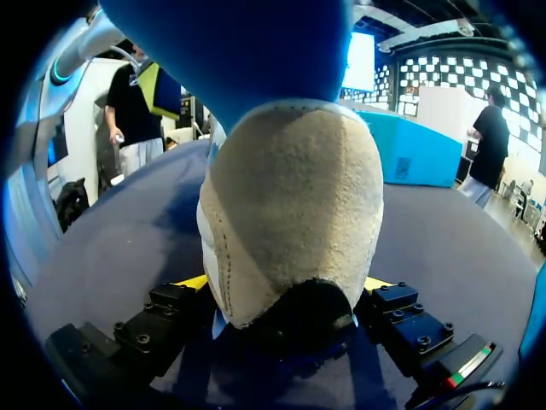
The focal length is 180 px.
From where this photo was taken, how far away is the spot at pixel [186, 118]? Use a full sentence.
The distance between the camera and the spot at pixel [186, 118] comes out to 392.8 centimeters.
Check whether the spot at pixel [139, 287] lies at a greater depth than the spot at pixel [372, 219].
yes
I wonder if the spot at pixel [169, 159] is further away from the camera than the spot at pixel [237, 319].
yes
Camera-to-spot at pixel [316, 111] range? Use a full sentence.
From where the picture was taken, the spot at pixel [316, 111] is about 5.3 centimeters away.
